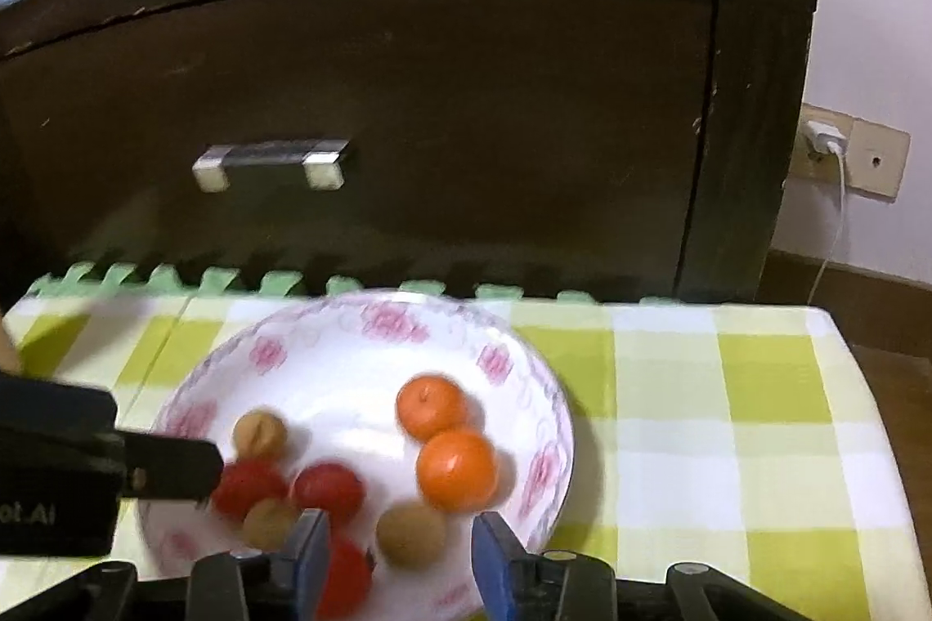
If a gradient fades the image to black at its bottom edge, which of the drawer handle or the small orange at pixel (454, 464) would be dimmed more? The small orange
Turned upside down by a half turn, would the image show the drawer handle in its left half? No
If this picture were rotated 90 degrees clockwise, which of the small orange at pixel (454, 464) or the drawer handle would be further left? The small orange
